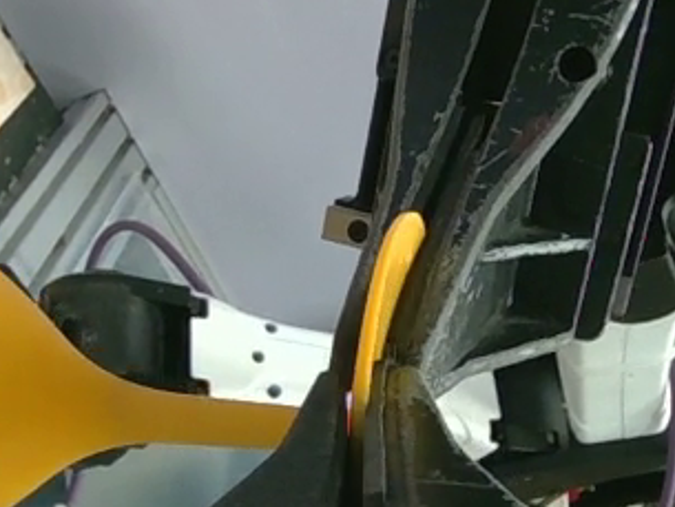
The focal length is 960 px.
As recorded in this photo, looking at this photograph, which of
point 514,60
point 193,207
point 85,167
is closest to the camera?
point 514,60

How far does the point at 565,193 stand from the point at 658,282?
13.4 cm

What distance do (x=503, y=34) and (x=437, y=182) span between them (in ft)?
0.138

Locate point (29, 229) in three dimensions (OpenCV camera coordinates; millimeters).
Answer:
(-201, -16, 635)

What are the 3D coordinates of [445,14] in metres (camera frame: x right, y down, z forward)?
(0.023, -0.051, 0.204)

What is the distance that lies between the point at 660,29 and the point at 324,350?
0.315 meters

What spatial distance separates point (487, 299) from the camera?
0.680ft

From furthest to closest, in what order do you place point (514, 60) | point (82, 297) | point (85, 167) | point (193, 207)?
point (193, 207) > point (85, 167) > point (82, 297) > point (514, 60)

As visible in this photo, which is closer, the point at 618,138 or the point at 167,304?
the point at 618,138

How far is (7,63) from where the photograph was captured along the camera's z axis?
2.168 ft

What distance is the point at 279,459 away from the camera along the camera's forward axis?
0.105 meters

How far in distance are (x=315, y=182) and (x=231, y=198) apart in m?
0.075

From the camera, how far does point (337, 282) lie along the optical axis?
0.842 m

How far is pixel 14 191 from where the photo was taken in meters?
0.639

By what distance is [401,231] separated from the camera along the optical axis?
0.154 meters

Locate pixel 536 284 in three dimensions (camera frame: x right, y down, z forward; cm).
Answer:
(4.7, 0.7, 22.3)

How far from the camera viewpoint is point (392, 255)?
152 millimetres

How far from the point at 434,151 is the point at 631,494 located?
42.3 centimetres

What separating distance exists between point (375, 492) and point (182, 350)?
1.255 ft

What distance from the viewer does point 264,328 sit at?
19.48 inches

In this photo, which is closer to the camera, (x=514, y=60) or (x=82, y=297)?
(x=514, y=60)

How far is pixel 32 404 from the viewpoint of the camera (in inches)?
6.34

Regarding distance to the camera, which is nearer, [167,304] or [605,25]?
[605,25]
